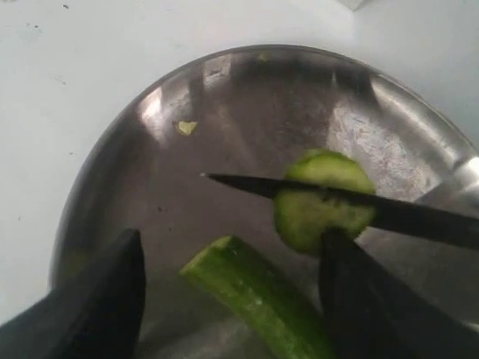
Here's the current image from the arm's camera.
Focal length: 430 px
For the arm to point straight at the tiny green scrap at pixel (186,127), its up/down shift in the gripper's own frame is 0.3cm up.
Ignoring sideways offset, the tiny green scrap at pixel (186,127) is ahead of the fingertips along the gripper's axis by 11.1cm.
Lining my fingers up with the tiny green scrap at pixel (186,127) takes a sideways move of 2.3cm to the left.
